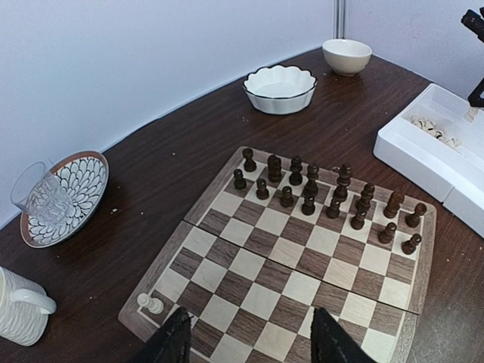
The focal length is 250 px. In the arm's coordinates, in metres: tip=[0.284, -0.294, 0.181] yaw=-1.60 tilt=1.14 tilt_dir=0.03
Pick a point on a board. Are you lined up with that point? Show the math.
Board: pixel (251, 265)
Spot straight below the gripper: (272, 349)
Offset right in the image ≈ -0.019 m
Offset up in the image ≈ 0.087 m
Image right, in the arm's axes = (cos(yaw), sin(yaw)) = (cos(-1.60), sin(-1.60)) = (-0.029, -1.000)
Image up, in the arm's axes = (-sin(yaw), cos(yaw)) = (1.000, -0.029)
Move = offset right · image right + offset up · image up = -0.019 · (-0.029, -1.000) + 0.087 · (1.000, -0.029) = (0.088, 0.016) m
Target = tip + move = (0.284, -0.294) + (0.088, 0.016) = (0.372, -0.278) m
Distance to move = √(0.088² + 0.016²) = 0.089 m
Lined up (within 0.02 m)? 0.089 ≥ 0.02, so no
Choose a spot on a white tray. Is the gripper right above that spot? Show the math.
White tray: pixel (404, 139)
Spot straight below the gripper: (272, 349)
Offset right in the image ≈ 0.234 m
Offset up in the image ≈ 0.280 m
Image right, in the arm's axes = (cos(yaw), sin(yaw)) = (cos(-1.60), sin(-1.60)) = (-0.029, -1.000)
Image up, in the arm's axes = (-sin(yaw), cos(yaw)) = (1.000, -0.029)
Move = offset right · image right + offset up · image up = 0.234 · (-0.029, -1.000) + 0.280 · (1.000, -0.029) = (0.273, -0.242) m
Target = tip + move = (0.284, -0.294) + (0.273, -0.242) = (0.557, -0.536) m
Distance to move = √(0.273² + (-0.242)²) = 0.365 m
Lined up (within 0.02 m)? 0.365 ≥ 0.02, so no
